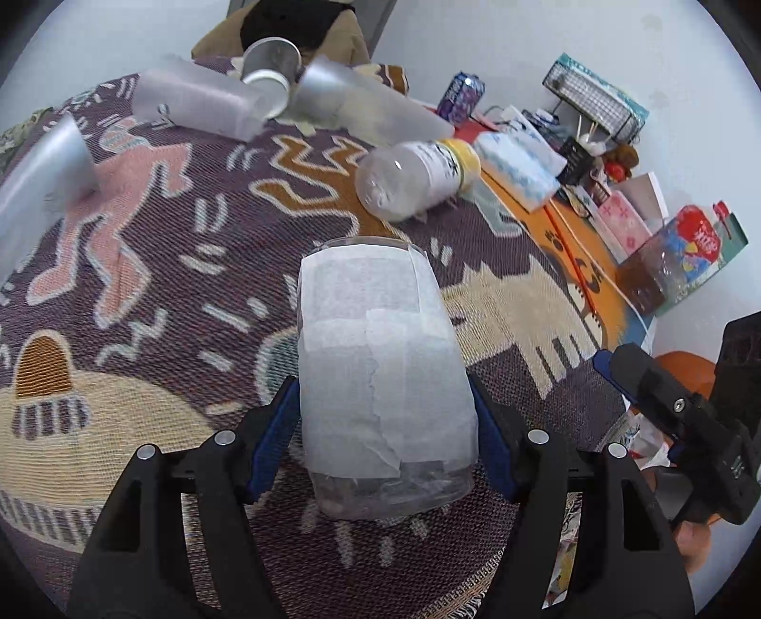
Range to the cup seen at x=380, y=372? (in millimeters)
About 89 millimeters
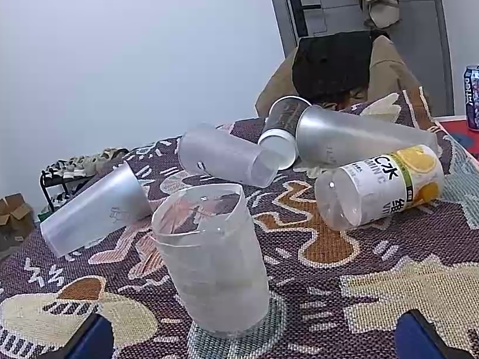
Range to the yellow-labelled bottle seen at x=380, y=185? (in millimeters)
About 331 millimeters
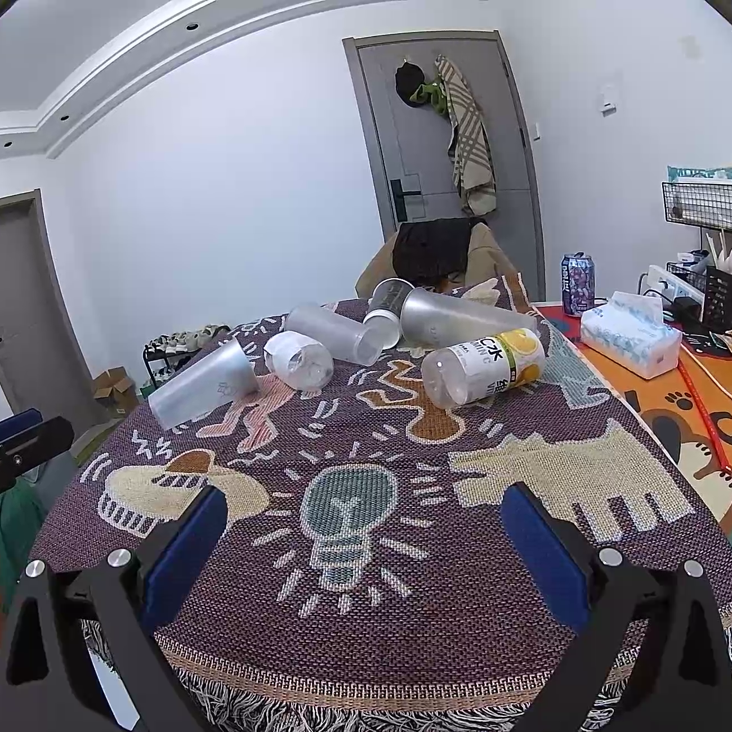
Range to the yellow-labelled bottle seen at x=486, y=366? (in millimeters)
About 335 millimeters
